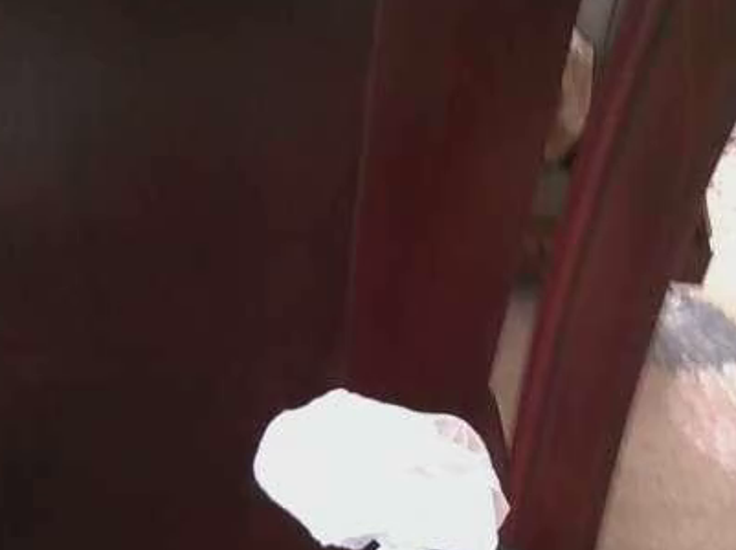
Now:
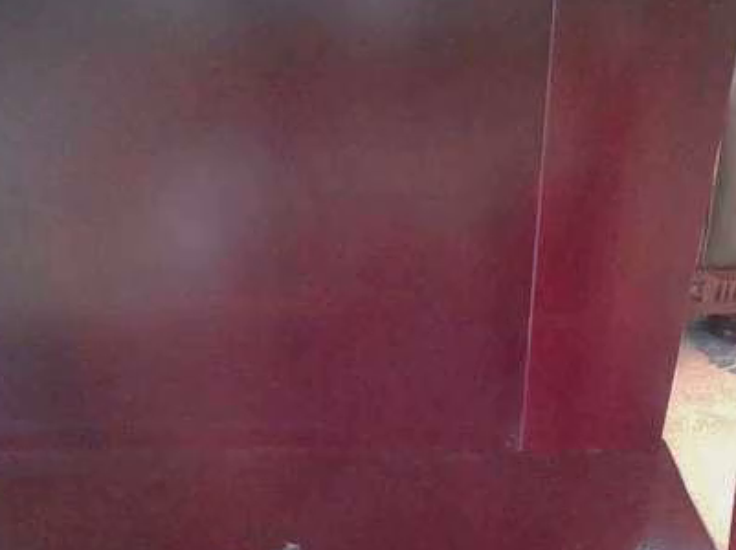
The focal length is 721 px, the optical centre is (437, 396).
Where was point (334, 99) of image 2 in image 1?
out of view
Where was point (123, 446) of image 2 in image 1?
out of view
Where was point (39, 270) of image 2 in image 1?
out of view
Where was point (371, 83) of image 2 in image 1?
out of view
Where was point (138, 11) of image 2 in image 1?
out of view
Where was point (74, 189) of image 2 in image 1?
out of view
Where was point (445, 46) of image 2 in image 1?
out of view
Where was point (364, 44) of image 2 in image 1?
out of view
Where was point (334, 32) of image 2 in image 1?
out of view
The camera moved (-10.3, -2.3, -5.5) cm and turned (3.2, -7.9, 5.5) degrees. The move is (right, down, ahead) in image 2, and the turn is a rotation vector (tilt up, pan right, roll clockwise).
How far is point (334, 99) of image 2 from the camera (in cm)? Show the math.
Match in image 1: out of view, so can't triangulate
Depth ≈ 48.5 cm
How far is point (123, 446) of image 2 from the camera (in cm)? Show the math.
Match in image 1: out of view, so can't triangulate
Depth ≈ 61.4 cm
